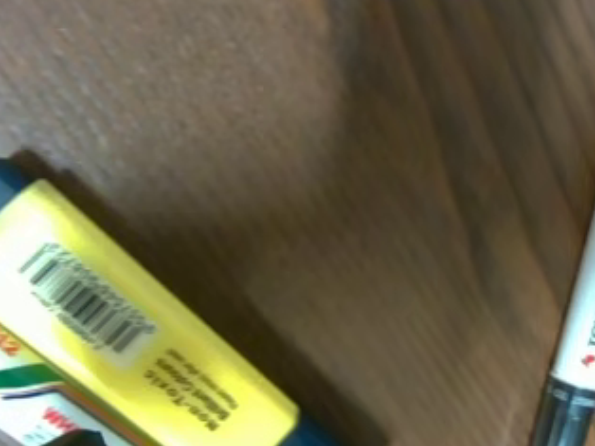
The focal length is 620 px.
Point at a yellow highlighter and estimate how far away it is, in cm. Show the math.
Pixel: (25, 255)
Edges: (115, 411), (192, 312)
Size in the image = √((192 - 115)² + (411 - 312)²) = 125 px
Physical size ≈ 2.5 cm
Distance = focal length × physical size / size in the image = 620 × 2.5 / 125 = 12.4 cm
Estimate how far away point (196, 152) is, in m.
0.141
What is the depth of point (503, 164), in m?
0.172
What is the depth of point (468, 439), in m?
0.181
